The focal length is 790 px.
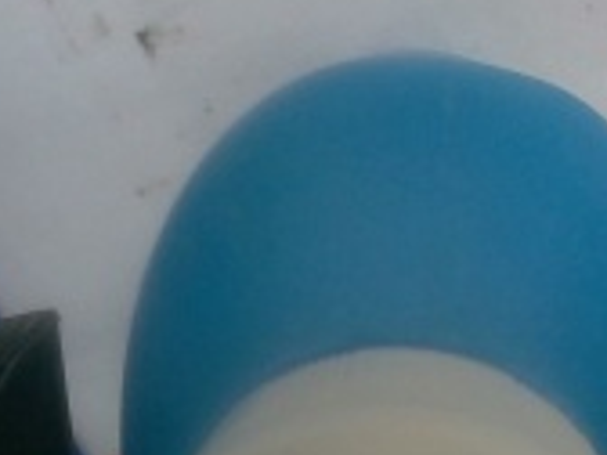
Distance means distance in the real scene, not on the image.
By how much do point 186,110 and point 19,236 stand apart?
66 mm

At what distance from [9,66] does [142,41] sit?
0.04 metres

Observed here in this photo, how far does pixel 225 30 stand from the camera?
0.22m

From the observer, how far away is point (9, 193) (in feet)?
0.79

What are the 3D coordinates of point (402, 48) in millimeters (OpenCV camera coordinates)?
(27, -48, 218)

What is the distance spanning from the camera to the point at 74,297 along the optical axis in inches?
9.61

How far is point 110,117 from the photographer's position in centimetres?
23.2

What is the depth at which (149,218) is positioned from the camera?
0.24 m

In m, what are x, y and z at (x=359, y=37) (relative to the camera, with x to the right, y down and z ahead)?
(0.015, -0.051, 0.219)

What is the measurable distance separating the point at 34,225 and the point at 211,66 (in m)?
0.07

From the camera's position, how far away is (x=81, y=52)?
0.23m

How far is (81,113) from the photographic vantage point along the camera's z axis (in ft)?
0.77

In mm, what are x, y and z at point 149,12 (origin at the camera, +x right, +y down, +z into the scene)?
(-42, -59, 225)

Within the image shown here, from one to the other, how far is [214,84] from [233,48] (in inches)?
0.44

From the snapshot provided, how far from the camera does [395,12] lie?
21.6 centimetres

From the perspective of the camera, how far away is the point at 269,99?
225mm

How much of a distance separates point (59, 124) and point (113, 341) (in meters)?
0.07
